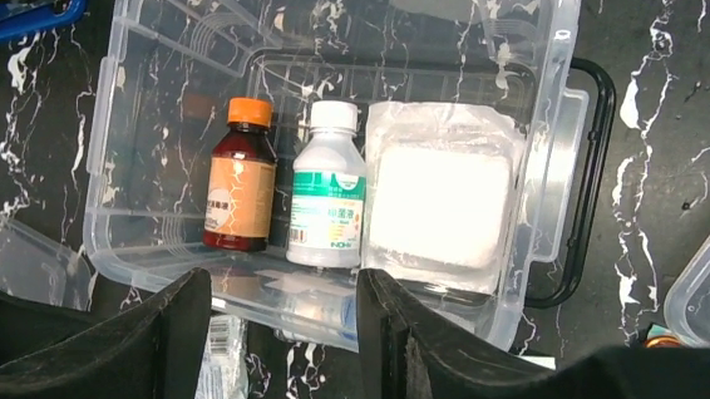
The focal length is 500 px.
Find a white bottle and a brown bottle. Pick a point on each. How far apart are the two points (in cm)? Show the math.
White bottle: pixel (326, 217), depth ≈ 28.9 cm
Brown bottle: pixel (242, 159), depth ≈ 31.2 cm
Gap in the image plane ≈ 6.4 cm
Depth gap = 31.2 − 28.9 = 2.3 cm
Distance = √(gap in the image plane² + depth gap²) = √(6.4² + 2.3²) = 6.8 cm
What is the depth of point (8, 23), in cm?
44.7
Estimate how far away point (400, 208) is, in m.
0.300
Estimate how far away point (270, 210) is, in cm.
33.1
